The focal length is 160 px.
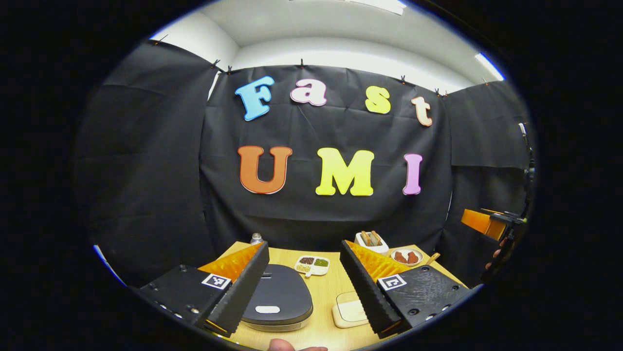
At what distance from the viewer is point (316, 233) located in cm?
82.3

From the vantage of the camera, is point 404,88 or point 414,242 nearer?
point 414,242

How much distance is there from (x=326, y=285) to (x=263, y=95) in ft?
3.869

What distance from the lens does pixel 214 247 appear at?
800mm

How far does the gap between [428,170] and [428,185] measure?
11.3cm

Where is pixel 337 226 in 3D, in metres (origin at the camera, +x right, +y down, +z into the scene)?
(0.153, 0.323, 0.834)

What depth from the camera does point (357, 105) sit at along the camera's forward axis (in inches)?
33.78

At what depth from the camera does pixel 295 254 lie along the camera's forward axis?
26.71 inches

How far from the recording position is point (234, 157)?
0.847 metres

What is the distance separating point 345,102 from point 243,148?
27.98 inches

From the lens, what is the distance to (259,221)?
0.811 m

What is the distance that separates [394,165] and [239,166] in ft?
3.086

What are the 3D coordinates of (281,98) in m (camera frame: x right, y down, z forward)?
(-0.182, -0.555, 0.849)

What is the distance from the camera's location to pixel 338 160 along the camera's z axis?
866 mm

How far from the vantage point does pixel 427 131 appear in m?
0.808

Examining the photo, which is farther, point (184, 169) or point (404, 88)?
point (404, 88)

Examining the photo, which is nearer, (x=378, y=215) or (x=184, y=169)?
(x=184, y=169)

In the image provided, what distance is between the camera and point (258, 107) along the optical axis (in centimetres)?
84.0

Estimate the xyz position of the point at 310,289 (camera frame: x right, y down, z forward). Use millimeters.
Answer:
(2, 466, 421)

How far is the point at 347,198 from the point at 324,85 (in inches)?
32.38

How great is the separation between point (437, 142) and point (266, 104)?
1.183 m
